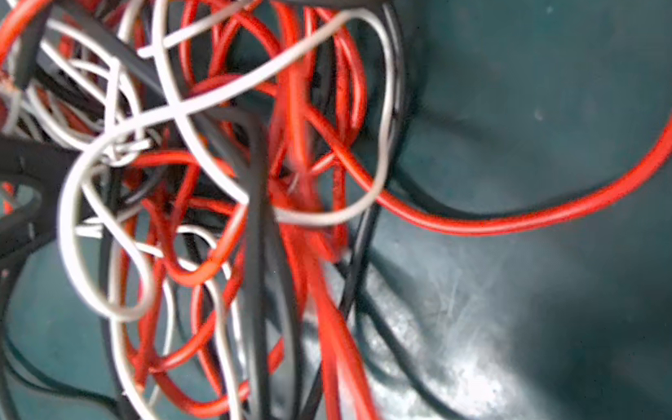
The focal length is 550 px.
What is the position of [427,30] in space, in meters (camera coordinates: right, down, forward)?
(0.023, -0.041, 0.128)

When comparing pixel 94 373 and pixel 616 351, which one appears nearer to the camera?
pixel 616 351

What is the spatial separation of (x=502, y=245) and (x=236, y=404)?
0.076 m

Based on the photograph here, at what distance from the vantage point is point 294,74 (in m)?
0.119

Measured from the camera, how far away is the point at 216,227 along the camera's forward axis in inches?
6.32

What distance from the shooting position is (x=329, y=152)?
5.38 inches

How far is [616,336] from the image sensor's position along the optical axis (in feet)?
0.355

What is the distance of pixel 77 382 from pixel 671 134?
204 mm

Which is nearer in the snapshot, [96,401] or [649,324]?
[649,324]

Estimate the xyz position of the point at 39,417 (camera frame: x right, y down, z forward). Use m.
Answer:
(-0.108, 0.071, 0.227)

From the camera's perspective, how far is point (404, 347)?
136 millimetres

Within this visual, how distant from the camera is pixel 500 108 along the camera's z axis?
0.390ft

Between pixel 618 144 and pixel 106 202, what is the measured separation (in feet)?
0.410

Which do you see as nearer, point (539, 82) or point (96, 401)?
point (539, 82)

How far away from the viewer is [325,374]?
13.7 centimetres

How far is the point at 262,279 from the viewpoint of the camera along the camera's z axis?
10.0 cm

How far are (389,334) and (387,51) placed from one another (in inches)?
2.55

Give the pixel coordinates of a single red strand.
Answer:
[349,374]
